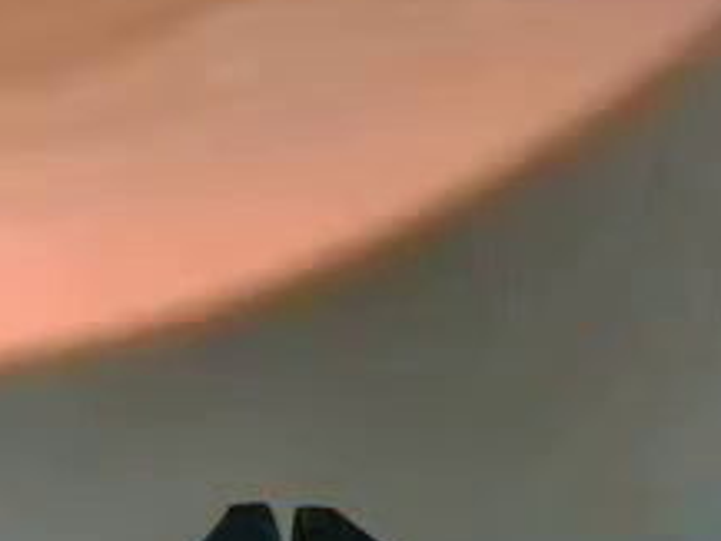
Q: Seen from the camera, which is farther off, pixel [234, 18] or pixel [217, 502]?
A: Pixel [217, 502].
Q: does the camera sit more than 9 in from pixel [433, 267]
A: No.
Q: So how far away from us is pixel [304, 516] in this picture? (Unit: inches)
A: Around 4.0 in.
